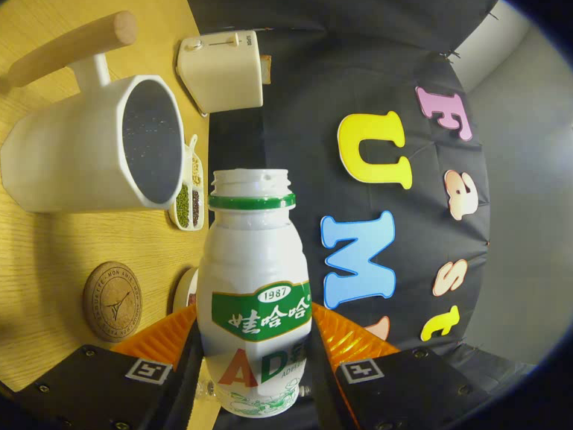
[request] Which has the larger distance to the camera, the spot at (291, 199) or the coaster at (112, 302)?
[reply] The coaster at (112, 302)
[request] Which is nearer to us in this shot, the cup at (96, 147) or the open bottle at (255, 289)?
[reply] The cup
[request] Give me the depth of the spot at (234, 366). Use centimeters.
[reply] 9.3cm
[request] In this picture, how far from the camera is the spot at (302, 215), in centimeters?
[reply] 70.2cm
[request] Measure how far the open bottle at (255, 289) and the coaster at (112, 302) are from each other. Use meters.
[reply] 0.138m
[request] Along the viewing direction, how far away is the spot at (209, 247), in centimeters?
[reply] 9.7cm
